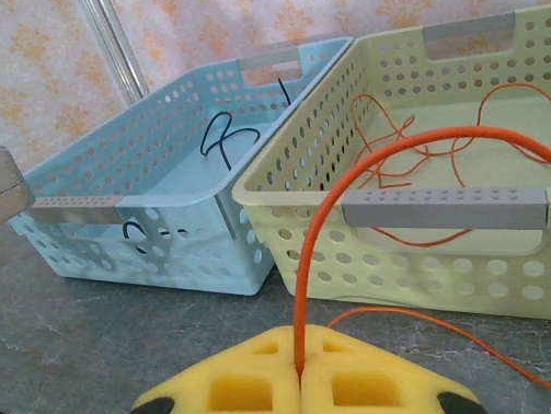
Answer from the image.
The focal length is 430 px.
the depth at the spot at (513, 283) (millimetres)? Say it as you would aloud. One hundred ninety millimetres
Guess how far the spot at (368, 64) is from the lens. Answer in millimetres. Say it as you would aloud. Four hundred twenty-five millimetres
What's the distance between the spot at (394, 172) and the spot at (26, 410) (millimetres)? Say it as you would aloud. Two hundred eighty-eight millimetres
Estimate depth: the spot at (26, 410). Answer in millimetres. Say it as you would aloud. Two hundred fifty-four millimetres
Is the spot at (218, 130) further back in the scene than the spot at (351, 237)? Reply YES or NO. YES
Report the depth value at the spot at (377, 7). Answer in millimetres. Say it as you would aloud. Four hundred forty millimetres
